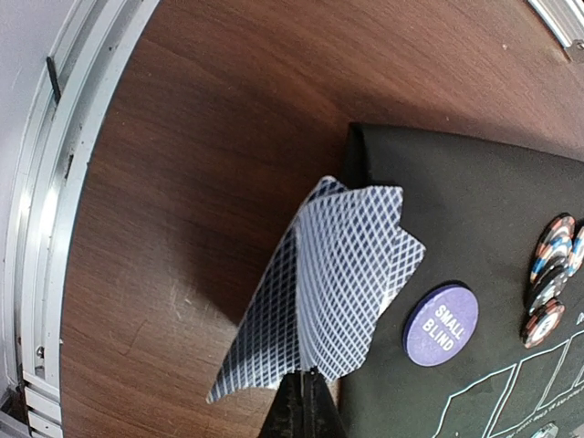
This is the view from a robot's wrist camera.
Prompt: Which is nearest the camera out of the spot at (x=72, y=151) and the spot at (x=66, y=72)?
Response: the spot at (x=72, y=151)

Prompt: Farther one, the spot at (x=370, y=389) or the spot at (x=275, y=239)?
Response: the spot at (x=370, y=389)

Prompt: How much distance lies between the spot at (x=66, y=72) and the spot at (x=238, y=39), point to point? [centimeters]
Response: about 11 cm

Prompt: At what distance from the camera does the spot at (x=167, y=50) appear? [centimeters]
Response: about 10 cm

